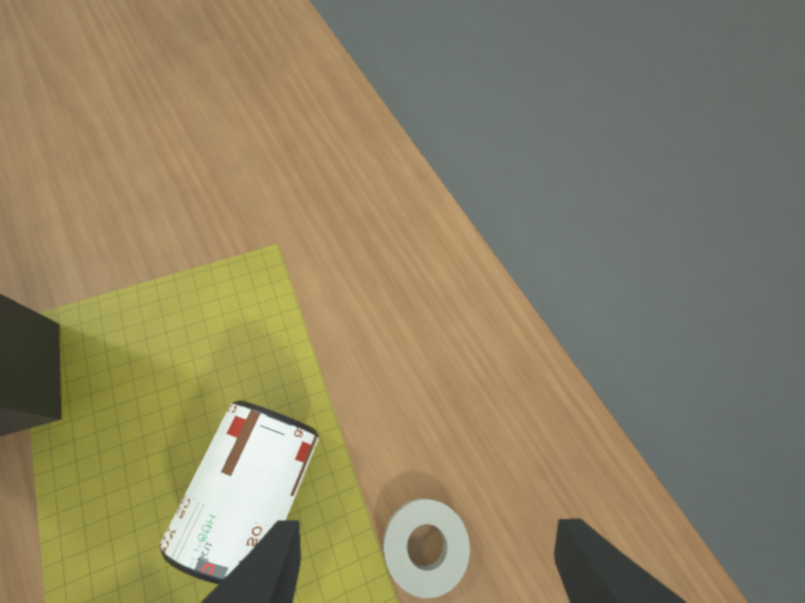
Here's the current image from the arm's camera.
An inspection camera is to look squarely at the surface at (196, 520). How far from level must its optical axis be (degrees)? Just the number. 70
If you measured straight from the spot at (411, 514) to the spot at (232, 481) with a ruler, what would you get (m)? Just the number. 0.142
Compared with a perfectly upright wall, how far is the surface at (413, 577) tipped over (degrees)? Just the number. 90
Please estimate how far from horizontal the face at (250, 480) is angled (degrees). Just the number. 15
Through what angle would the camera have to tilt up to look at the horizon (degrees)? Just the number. 67
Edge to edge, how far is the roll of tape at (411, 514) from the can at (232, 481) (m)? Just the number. 0.077
